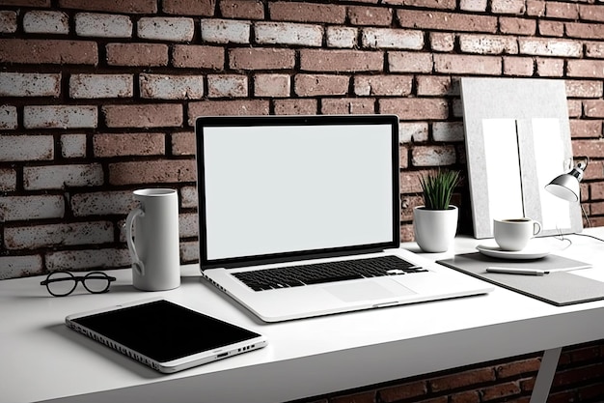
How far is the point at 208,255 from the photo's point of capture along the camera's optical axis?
1582 mm

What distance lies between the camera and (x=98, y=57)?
1.66 meters

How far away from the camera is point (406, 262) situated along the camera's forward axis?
1655 millimetres

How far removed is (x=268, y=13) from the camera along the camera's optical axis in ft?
5.98

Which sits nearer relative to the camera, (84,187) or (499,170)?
(84,187)

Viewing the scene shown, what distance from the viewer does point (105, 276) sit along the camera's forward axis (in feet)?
5.09

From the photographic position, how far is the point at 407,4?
78.7 inches

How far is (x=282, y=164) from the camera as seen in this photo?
65.6 inches

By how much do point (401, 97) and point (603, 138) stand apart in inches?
32.6

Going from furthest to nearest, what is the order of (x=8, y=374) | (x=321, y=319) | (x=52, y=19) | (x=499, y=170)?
(x=499, y=170), (x=52, y=19), (x=321, y=319), (x=8, y=374)

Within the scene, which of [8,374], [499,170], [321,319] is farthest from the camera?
[499,170]

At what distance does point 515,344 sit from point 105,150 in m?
1.04

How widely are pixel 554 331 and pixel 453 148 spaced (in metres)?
0.90

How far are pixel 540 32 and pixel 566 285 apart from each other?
3.42 feet

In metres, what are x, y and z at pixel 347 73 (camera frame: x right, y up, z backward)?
(0.13, 0.36, -1.94)

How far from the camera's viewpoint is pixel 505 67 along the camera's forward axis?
216cm

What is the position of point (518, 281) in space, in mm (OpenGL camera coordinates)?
(481, -178, -1533)

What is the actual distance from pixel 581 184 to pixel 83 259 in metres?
1.62

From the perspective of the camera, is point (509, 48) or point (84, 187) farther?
point (509, 48)

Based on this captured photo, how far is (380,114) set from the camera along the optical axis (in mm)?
1913

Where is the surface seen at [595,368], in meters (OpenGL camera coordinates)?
(1.05, -0.60, -2.48)

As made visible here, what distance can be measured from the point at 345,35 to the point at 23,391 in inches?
51.5
